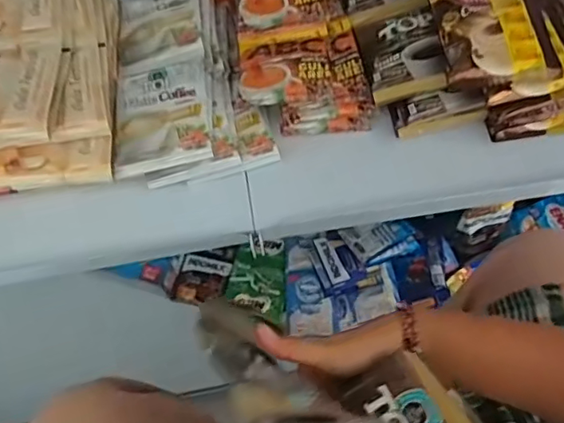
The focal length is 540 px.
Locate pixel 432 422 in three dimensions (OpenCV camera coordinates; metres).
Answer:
(0.091, 0.128, 0.328)

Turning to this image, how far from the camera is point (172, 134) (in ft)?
1.515

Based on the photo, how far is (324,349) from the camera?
0.381 metres

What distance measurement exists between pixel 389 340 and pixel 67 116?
0.315 metres

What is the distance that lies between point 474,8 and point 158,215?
0.451 m

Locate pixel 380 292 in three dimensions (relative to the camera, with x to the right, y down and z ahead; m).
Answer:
(0.145, 0.118, 0.790)

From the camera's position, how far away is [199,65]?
0.486 m

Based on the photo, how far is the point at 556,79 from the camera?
0.418m

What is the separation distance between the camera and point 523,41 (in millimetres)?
424

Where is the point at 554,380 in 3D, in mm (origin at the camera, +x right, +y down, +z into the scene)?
(174, 108, 343)

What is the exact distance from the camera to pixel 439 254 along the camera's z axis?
806 millimetres

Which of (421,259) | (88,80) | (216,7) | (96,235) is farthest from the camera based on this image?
(421,259)

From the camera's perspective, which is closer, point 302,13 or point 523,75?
point 523,75

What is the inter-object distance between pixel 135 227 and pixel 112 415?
286 millimetres

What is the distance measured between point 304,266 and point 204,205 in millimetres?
186

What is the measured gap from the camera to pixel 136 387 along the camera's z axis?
1.581 ft

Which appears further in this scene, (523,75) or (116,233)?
(116,233)

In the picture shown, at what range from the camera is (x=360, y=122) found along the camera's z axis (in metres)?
0.506

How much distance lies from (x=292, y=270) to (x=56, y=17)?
48.0cm

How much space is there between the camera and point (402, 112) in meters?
0.487

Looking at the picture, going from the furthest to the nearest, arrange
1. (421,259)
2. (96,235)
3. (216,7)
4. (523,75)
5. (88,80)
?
(421,259) > (96,235) > (216,7) > (88,80) > (523,75)

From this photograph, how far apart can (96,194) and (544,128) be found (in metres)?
0.501
